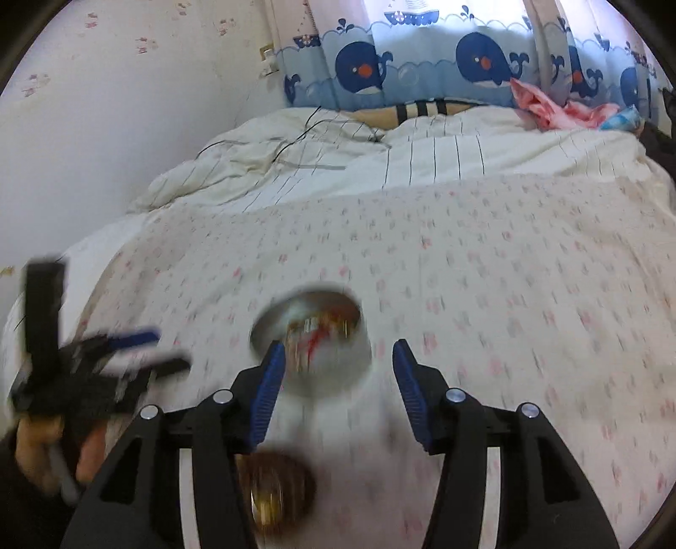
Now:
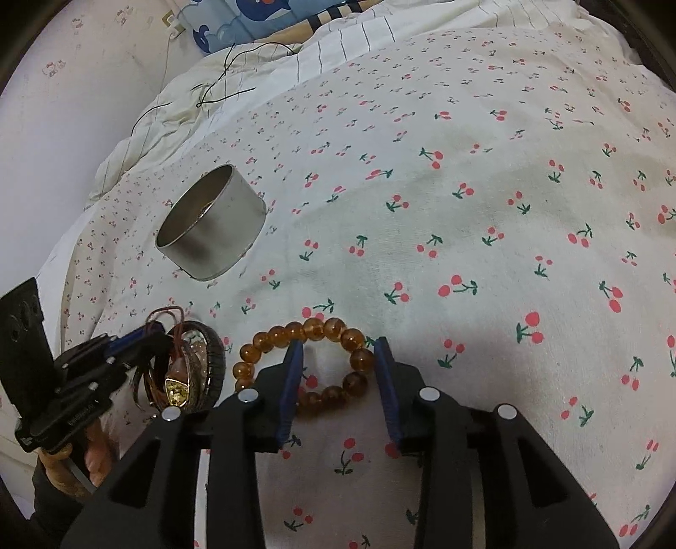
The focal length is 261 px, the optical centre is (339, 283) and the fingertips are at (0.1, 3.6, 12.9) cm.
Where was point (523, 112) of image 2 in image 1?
[603, 322]
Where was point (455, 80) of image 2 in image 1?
[552, 261]
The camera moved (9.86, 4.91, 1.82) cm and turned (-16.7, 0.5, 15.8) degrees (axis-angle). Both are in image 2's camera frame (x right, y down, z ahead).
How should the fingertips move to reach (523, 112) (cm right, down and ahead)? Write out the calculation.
Same point in image 1: (603, 322)
Lens distortion: too large to triangulate
Estimated depth ≈ 12.1 cm
Right of the camera ≈ 13.2 cm
Down from the camera ≈ -12.3 cm
Offset = (right, down, depth) − fingertips = (13.2, -12.3, 12.1) − (0.1, 3.6, 12.9) = (13.1, -15.9, -0.8) cm
Would the fingertips close on that exact spot? no
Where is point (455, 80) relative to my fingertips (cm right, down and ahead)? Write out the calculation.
Same point in image 1: (552, 261)
Lens distortion: too large to triangulate
Estimated depth ≈ 17.6 cm
Right of the camera ≈ 11.3 cm
Down from the camera ≈ -19.7 cm
Offset = (right, down, depth) − fingertips = (11.3, -19.7, 17.6) − (0.1, 3.6, 12.9) = (11.2, -23.3, 4.7) cm
Would the fingertips close on that exact spot? no
